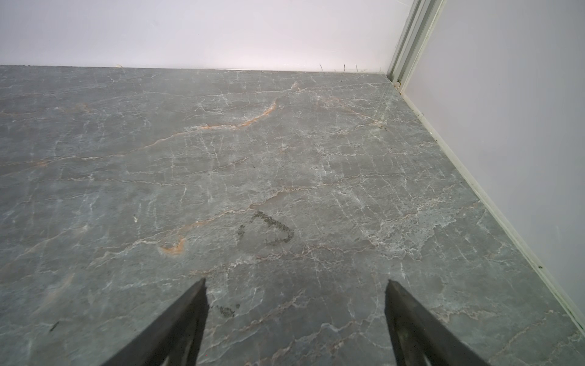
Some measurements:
How far away does the surface at [264, 135] sit from the point where this was shot?
=> 10.4 in
Need depth of the surface at [248, 310] from the camera.
=> 5.8 in
If I'm looking through this camera, how far away is the surface at [492, 274]?
=> 6.9 in
Camera distance of the surface at [526, 208]?
=> 8.3 in
Answer this for the image: the surface at [318, 177] closer to the camera than the surface at [344, 43]?
=> yes
